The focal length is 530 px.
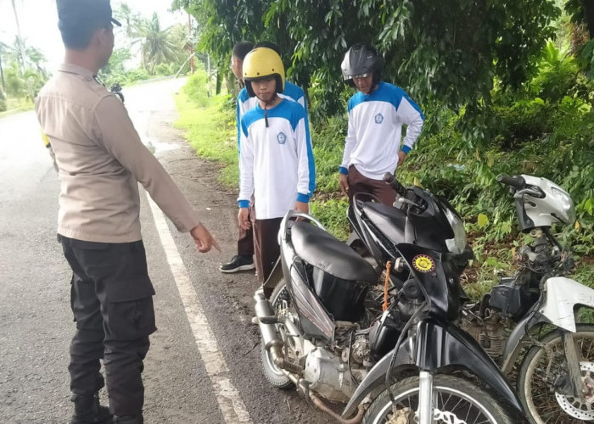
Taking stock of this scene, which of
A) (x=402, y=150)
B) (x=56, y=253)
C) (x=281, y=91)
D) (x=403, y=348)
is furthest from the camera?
(x=56, y=253)

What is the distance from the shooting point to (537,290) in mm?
2463

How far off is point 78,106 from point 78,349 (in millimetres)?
1237

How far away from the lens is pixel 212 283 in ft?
15.1

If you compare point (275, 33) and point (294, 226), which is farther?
point (275, 33)

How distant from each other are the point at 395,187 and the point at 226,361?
1.80m

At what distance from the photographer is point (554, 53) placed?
655 centimetres

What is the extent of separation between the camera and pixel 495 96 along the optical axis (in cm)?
630

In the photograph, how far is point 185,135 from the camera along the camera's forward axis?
553 inches

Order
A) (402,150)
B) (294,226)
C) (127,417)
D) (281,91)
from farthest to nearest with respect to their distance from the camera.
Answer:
1. (402,150)
2. (281,91)
3. (294,226)
4. (127,417)

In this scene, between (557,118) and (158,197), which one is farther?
(557,118)

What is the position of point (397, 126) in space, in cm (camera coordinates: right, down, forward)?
(81, -69, 428)

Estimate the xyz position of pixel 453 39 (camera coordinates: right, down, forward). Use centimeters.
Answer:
(138, -153, 470)

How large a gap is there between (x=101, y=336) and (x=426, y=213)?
5.70 feet

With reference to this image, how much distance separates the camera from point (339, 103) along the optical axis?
21.0 ft

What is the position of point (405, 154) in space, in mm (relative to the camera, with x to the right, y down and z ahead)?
(901, -477, 4426)

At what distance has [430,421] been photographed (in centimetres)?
197

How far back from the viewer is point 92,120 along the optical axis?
2223 millimetres

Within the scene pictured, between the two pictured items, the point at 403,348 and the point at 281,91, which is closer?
the point at 403,348

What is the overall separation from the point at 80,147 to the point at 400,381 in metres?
1.67

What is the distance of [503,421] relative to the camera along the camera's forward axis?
6.39 feet

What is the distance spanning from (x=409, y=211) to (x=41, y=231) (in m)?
5.26

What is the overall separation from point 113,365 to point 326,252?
1139 mm
